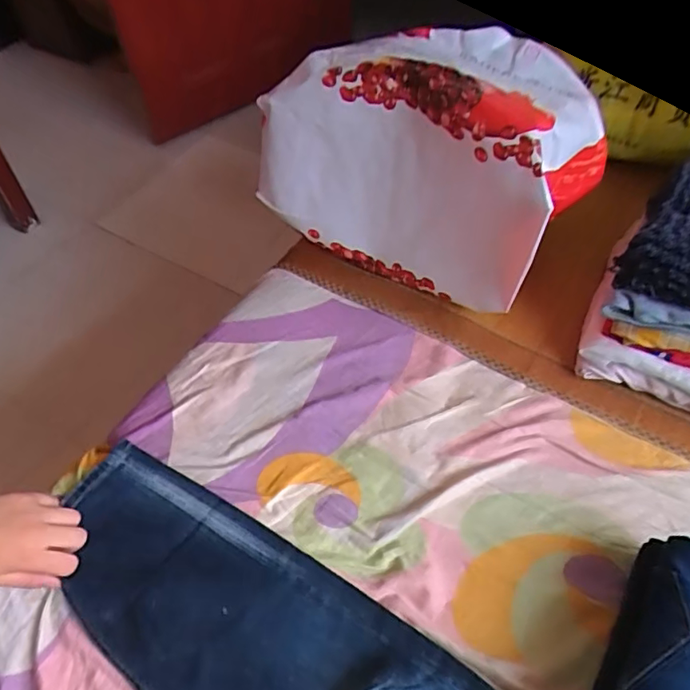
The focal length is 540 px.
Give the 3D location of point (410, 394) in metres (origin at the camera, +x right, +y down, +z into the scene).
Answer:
(0.080, 0.061, 0.669)

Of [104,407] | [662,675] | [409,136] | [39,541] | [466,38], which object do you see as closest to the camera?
[662,675]

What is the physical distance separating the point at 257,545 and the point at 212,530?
0.170 ft

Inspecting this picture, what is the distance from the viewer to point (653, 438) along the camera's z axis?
632 millimetres

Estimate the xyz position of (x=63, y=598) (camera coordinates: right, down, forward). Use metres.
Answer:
(-0.275, 0.248, 0.532)

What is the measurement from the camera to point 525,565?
1.820ft

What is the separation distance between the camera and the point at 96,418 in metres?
1.457

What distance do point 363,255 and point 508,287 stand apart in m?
0.218

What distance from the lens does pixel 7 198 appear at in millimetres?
1658

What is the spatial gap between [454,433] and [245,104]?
1.563 meters

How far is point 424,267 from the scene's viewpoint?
2.378 ft

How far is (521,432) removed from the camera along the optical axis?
640 millimetres

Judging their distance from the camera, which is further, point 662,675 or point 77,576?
point 77,576

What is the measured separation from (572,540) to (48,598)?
0.530 meters

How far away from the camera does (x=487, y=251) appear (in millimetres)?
632

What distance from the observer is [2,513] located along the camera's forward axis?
0.514 meters

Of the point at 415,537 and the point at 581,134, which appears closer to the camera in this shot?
the point at 415,537

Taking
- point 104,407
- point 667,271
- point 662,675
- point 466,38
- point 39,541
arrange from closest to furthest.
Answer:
point 662,675 < point 39,541 < point 667,271 < point 466,38 < point 104,407

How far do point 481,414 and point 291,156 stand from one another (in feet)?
1.388

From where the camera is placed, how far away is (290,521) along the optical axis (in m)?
0.583

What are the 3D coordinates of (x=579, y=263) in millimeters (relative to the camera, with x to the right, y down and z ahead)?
(342, -120, 795)

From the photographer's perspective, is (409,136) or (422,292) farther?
(422,292)

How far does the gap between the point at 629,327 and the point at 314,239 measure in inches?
16.52
